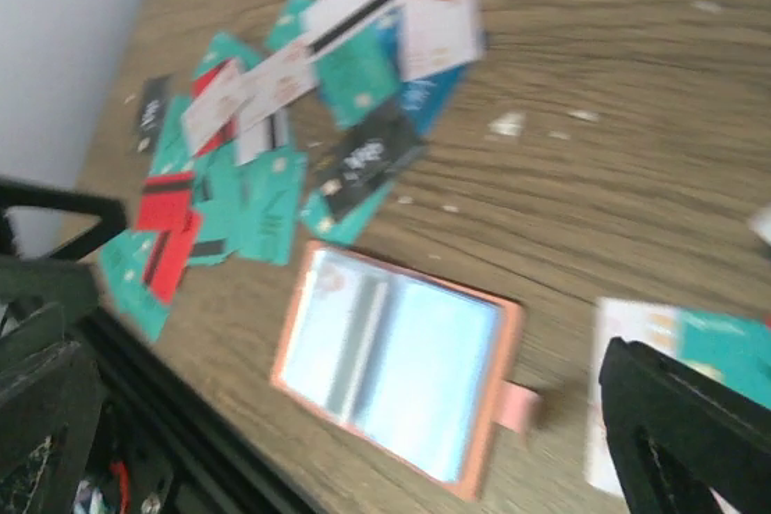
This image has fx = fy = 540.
Operator: Suppose the red card located at column 164, row 204 and the white card located at column 443, row 32 switched positions. On which side of the white card located at column 443, row 32 would the red card located at column 164, row 204 then be, left or right?
Robot: right
Operator: Because of the red card located at column 164, row 204, which side of the frame is the safe lane, right or left?
Robot: right
Operator: Which way in the image should the teal card located at column 276, row 176 be dragged so it ends up nearer the white card located at column 443, row 32, right or left?
Robot: right
Operator: Reading the image line by line, starting at the top like a page of text, which of the teal card located at column 276, row 176 or the white card located at column 443, row 32 comes later?
Robot: the teal card
